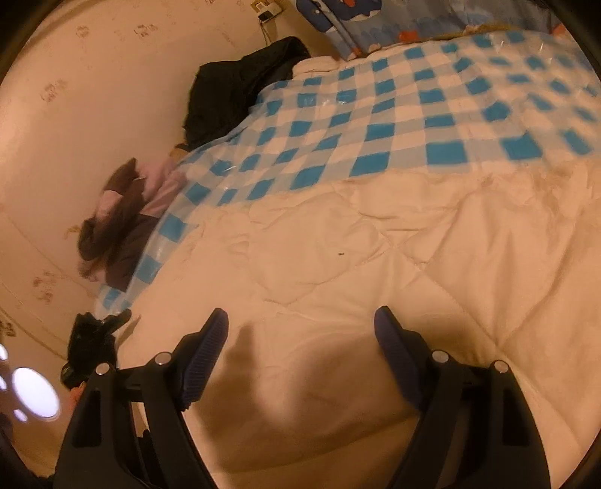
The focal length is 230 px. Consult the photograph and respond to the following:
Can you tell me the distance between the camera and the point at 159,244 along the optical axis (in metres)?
0.451

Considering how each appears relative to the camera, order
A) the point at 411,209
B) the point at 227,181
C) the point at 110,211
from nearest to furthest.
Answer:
the point at 411,209 < the point at 110,211 < the point at 227,181

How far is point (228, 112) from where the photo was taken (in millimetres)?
683

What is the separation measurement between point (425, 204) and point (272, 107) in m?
0.594

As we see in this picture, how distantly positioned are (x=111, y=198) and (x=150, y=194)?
0.117 m

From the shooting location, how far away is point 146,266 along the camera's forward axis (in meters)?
0.425

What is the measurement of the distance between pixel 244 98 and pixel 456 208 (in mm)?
803

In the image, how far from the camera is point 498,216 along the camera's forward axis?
0.427 feet

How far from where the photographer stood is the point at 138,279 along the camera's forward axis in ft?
1.374

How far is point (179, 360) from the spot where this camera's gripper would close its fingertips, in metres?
0.073

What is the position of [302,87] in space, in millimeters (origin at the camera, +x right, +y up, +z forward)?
(3, 492, 568)

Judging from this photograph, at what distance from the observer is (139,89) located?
584 mm

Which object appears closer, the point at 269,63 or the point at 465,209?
the point at 465,209

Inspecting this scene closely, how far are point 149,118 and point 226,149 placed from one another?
44.2 cm

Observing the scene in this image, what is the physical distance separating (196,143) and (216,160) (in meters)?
0.216

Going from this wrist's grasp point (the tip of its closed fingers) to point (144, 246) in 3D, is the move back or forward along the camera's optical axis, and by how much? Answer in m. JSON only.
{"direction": "forward", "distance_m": 0.303}

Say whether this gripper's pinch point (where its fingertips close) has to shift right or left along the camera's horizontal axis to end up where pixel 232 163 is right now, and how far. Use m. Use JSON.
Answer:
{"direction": "left", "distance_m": 0.192}

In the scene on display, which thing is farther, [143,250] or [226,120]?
[226,120]

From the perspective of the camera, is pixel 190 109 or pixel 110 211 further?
pixel 190 109

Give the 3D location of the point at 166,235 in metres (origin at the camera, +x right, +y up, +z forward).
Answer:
(-0.312, 0.038, 0.467)

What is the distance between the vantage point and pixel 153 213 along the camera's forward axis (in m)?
0.449

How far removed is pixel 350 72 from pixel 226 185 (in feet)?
1.521

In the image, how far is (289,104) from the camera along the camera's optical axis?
0.567 metres

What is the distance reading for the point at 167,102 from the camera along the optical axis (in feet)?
2.238

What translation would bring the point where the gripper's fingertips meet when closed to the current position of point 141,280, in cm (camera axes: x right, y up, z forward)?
(-35.3, -2.6, 28.9)

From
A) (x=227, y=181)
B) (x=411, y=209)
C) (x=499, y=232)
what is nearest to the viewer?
(x=499, y=232)

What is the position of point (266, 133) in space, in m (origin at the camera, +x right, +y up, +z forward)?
(-0.096, 0.318, 0.559)
